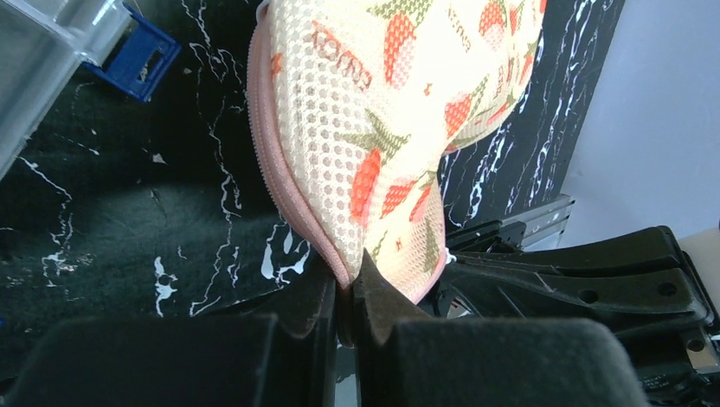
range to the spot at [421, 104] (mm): 138
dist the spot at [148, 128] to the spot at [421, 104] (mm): 122
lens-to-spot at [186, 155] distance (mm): 182
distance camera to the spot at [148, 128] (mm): 167
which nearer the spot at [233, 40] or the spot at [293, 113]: spot at [293, 113]
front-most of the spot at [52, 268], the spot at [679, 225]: spot at [52, 268]
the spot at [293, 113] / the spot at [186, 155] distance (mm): 108
